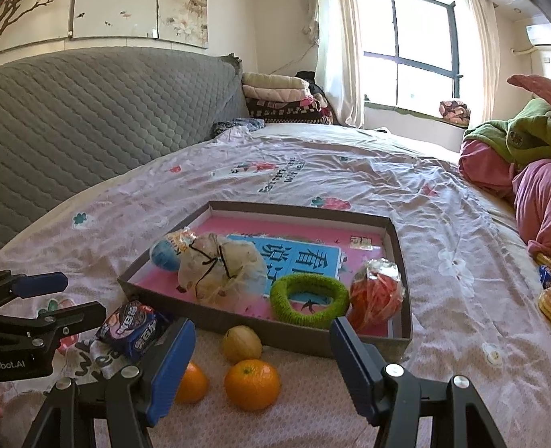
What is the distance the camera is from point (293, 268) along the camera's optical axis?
0.958 feet

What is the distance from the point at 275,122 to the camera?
1.859m

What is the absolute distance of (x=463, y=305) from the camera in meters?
0.213

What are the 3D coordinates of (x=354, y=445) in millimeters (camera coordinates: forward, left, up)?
(110, -57, -146)

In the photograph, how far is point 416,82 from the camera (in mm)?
2538

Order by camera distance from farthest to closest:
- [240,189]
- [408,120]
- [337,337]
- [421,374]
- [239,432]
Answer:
1. [408,120]
2. [240,189]
3. [421,374]
4. [239,432]
5. [337,337]

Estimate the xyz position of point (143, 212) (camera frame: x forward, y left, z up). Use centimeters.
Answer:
(43.9, 26.0, 2.8)

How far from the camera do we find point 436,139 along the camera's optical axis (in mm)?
2301

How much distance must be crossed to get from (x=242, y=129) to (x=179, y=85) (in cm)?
43.8

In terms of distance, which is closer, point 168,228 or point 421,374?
point 421,374

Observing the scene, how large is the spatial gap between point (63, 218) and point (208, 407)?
580 millimetres

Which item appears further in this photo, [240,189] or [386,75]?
[386,75]

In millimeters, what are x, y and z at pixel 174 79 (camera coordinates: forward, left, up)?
(1023, 491, 756)

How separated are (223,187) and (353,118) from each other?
7.500ft

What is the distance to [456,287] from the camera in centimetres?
23.6

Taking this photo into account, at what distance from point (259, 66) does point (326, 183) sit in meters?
2.581

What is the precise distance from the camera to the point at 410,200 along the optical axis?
476 mm

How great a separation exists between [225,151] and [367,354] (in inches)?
32.26

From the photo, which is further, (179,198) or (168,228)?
(179,198)

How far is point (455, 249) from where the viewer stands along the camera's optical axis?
32.4 cm

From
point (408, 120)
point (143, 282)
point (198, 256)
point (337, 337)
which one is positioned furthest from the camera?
point (408, 120)

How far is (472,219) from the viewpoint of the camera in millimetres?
398

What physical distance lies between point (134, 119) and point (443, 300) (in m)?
1.091
